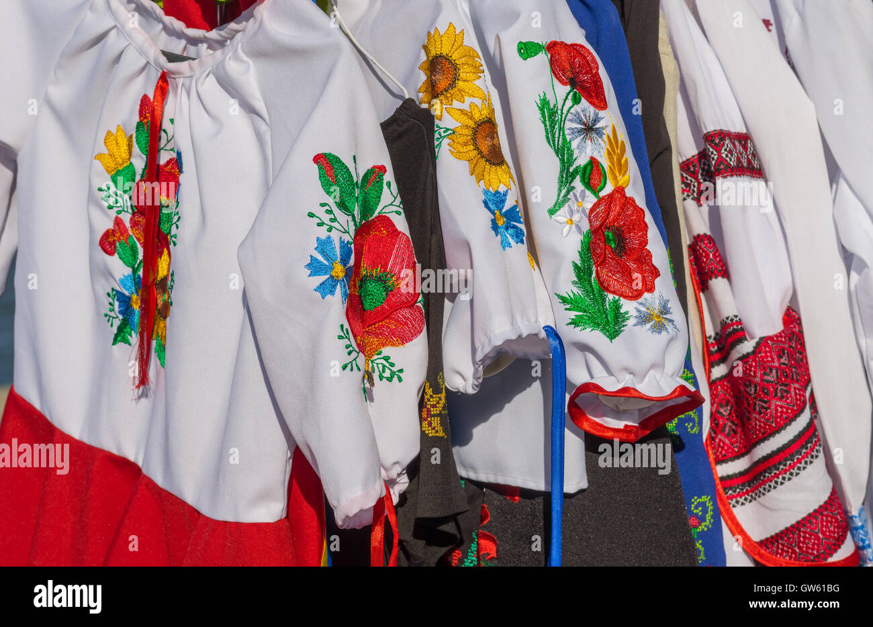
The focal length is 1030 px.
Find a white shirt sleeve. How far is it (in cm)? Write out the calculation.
Position in the image: (340, 296)
Edges: (319, 23), (357, 523)
Size in pixels = √((357 - 319)² + (523 - 23)²) = 501 px
Actual size ≈ 34.9 cm
Distance = focal length × actual size / size in pixels = 1030 × 34.9 / 501 = 71.8 cm
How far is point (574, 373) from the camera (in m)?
0.756
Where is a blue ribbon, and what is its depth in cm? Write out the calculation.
Position in the image: (557, 442)
Edges: (557, 331), (557, 564)
Size in pixels = 564 - 331 = 233 px
Actual size ≈ 17.0 cm
Distance = focal length × actual size / size in pixels = 1030 × 17.0 / 233 = 75.2 cm
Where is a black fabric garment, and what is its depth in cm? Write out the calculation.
Position in the image: (435, 455)
Edges: (410, 99), (424, 563)
Size in pixels = √((424 - 410)² + (563 - 99)²) = 464 px
Actual size ≈ 34.9 cm
Distance = focal length × actual size / size in pixels = 1030 × 34.9 / 464 = 77.5 cm
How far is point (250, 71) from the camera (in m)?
0.763
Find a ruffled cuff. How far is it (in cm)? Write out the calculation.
Position in the image: (630, 406)
Edges: (569, 413), (702, 397)
Size in pixels = √((702 - 569)² + (413 - 397)²) = 134 px
Actual size ≈ 9.8 cm
Distance = focal length × actual size / size in pixels = 1030 × 9.8 / 134 = 75.3 cm
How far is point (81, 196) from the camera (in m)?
0.847
